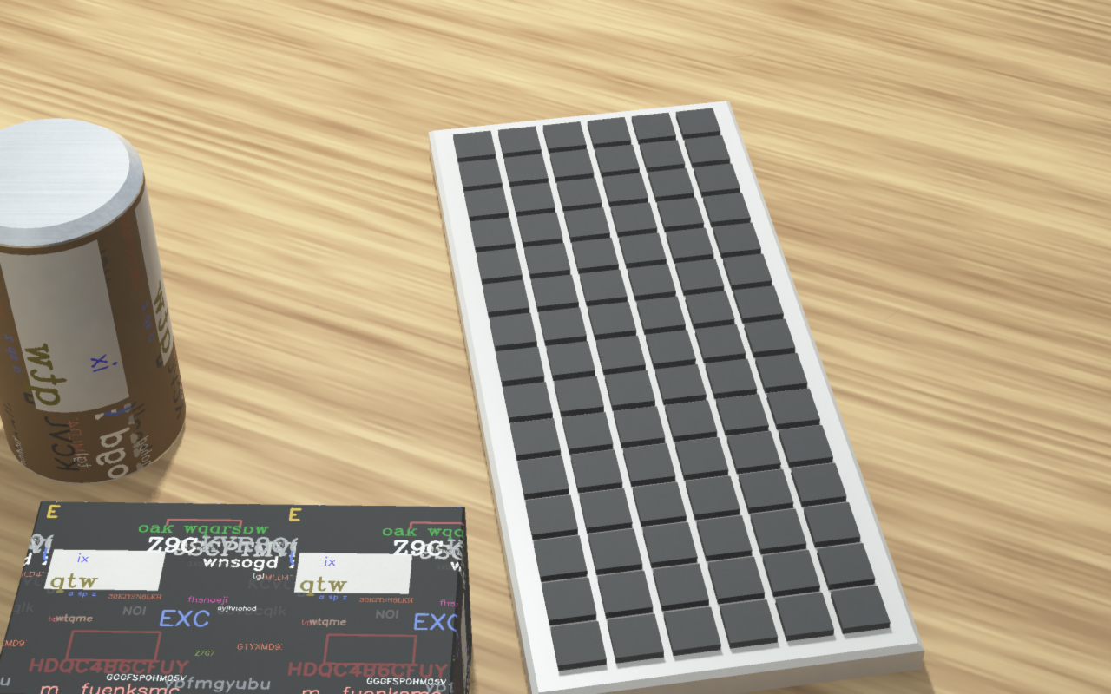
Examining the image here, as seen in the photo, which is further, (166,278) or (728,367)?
(166,278)

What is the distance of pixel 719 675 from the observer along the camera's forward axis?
2.284 feet

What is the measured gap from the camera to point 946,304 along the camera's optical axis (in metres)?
0.84

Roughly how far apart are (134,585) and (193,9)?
0.41 meters

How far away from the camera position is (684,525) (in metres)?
0.74

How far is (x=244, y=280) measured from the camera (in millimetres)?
855

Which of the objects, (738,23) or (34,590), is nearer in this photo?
(34,590)

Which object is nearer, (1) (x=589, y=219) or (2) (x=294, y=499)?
(2) (x=294, y=499)

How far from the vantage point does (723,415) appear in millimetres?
775

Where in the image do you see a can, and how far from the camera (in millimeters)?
[82,307], 714 millimeters

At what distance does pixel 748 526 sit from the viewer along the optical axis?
2.430 ft

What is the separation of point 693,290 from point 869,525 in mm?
131

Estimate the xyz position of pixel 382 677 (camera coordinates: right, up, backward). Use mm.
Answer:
(-51, -97, -626)

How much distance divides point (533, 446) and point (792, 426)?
0.310ft

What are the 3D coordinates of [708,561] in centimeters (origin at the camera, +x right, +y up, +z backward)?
(5.2, -7.3, -72.9)

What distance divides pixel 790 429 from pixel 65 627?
271 millimetres

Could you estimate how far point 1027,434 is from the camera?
31.15 inches

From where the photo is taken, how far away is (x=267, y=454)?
0.79m
